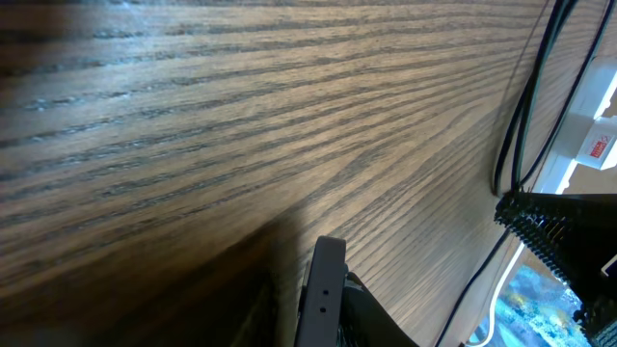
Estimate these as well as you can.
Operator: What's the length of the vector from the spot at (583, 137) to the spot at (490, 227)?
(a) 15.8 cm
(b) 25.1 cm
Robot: (a)
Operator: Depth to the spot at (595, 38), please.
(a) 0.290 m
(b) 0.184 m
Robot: (a)
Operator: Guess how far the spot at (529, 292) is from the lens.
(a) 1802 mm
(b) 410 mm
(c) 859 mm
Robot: (c)
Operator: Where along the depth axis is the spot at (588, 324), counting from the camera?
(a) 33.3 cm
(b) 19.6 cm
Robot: (b)
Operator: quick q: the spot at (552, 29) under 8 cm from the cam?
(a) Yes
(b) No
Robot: (b)
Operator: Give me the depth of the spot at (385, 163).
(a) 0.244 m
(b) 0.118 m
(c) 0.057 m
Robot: (b)
